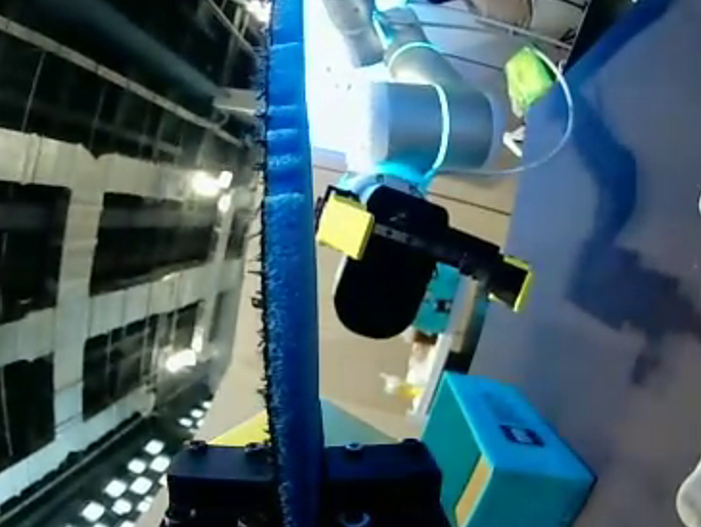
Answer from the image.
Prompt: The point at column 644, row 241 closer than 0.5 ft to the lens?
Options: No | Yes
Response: No

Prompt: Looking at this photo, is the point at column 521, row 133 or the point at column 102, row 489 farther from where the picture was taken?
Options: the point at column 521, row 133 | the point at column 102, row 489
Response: the point at column 102, row 489

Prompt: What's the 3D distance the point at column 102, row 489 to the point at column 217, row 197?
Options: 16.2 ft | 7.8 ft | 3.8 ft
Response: 16.2 ft

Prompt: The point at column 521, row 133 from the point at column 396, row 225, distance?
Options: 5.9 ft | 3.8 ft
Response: 5.9 ft

